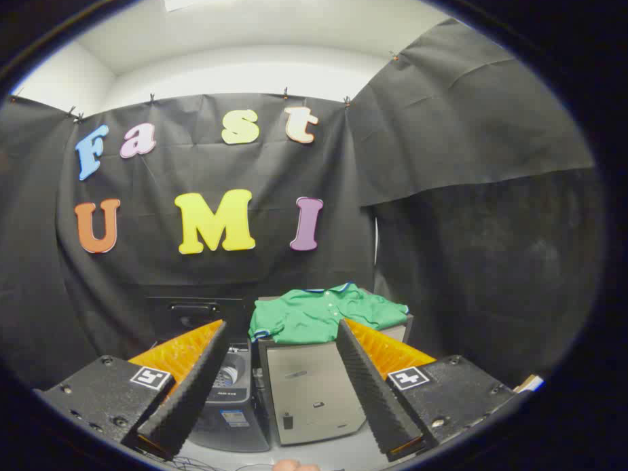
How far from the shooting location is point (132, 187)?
30.76 inches

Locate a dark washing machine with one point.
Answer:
[229,398]

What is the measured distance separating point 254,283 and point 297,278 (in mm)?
208

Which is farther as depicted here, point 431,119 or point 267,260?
point 267,260

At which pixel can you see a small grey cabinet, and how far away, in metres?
(314,394), 0.425 metres

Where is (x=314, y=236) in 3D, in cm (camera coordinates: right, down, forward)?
(0.1, 0.6, 107.8)

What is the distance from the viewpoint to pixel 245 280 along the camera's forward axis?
0.981 m

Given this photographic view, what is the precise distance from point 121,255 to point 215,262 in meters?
0.528

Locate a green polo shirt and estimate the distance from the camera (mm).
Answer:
(324, 315), 518 mm

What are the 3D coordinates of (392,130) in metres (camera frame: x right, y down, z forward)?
(0.345, -0.497, 0.771)

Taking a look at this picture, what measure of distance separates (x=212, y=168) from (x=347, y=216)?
28.31 inches

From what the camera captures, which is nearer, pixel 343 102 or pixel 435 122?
pixel 435 122

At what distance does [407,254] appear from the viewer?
0.830m

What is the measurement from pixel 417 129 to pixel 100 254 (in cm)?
159.6

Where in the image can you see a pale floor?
[334,459]

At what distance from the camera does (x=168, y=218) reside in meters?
0.849

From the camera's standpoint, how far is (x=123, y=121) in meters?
0.708

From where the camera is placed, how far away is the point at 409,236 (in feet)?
2.694

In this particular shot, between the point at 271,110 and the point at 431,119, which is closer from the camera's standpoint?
the point at 431,119

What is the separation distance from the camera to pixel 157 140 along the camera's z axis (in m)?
0.800

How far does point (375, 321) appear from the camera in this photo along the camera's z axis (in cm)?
46.0
